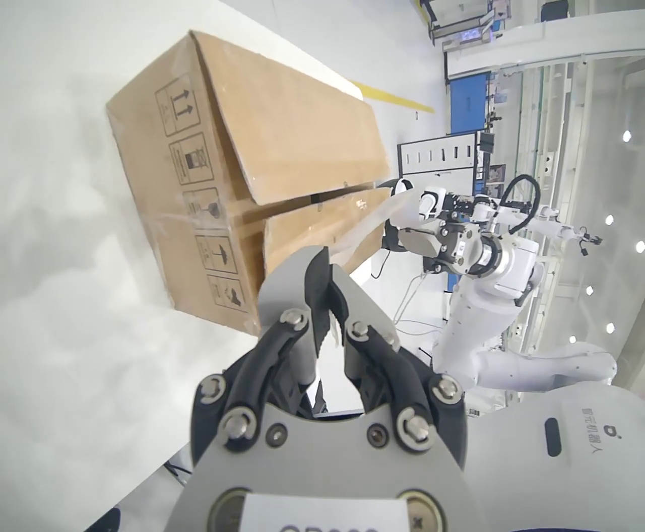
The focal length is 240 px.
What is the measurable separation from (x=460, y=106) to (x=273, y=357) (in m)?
6.917

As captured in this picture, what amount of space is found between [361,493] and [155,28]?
42.8 centimetres

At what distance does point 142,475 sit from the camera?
27.6 centimetres

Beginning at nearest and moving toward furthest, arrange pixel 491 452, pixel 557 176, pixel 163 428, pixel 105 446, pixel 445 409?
pixel 445 409
pixel 105 446
pixel 163 428
pixel 491 452
pixel 557 176

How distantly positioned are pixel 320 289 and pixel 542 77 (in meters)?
7.709

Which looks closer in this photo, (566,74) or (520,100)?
(566,74)

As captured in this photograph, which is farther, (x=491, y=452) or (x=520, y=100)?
(x=520, y=100)

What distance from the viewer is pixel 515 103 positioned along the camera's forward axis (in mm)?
5202

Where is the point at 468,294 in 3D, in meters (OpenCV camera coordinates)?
(0.252, 0.053, 0.432)

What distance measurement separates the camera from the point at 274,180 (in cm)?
18.5

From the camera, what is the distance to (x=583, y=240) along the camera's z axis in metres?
1.493

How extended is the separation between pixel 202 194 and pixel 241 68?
0.097 m

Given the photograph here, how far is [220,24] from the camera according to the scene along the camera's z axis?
0.313 meters

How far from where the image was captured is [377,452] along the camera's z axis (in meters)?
0.055

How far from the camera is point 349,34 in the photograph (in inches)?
69.68

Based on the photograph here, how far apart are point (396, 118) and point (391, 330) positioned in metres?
3.337

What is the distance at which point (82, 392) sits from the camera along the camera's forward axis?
226 millimetres

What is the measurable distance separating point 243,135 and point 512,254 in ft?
1.305

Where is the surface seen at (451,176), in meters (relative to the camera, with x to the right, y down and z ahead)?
(1.377, -1.013, 2.693)

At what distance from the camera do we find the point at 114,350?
0.817ft

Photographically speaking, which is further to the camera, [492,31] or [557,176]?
[557,176]

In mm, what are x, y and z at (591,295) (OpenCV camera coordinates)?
(6171, 710, 5213)

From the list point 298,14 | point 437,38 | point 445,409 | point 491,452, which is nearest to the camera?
point 445,409
